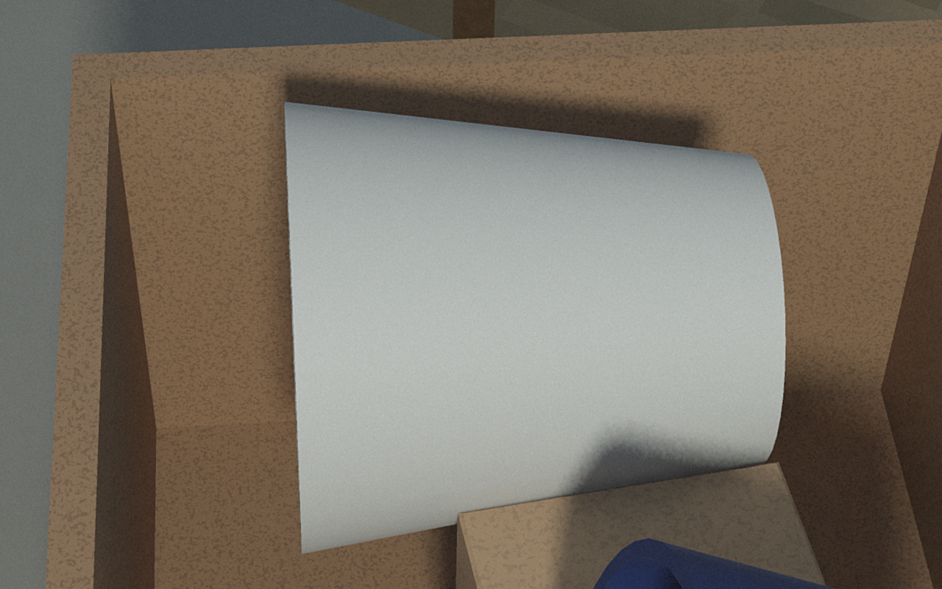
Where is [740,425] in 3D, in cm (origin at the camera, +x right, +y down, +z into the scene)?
(5.1, 2.5, 43.1)

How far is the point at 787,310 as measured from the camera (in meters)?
0.555

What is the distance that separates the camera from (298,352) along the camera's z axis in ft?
1.327

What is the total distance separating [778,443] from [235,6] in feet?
0.731

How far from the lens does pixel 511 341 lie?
0.413 metres

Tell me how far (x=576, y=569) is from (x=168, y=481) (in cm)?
16.1

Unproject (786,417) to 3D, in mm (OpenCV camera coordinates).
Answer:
(80, 31, 574)

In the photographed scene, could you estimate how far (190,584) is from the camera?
536mm

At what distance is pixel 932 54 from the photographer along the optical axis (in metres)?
0.496

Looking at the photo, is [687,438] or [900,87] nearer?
[687,438]

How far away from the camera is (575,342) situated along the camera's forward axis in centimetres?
41.6

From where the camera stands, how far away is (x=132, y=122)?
491 millimetres

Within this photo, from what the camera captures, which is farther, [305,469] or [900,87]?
[900,87]

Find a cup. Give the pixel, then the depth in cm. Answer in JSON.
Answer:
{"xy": [519, 317], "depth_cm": 41.3}

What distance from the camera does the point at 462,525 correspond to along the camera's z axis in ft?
1.418

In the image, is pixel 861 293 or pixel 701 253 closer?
pixel 701 253

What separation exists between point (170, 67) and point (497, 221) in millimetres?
102

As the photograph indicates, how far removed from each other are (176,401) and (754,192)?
0.185m
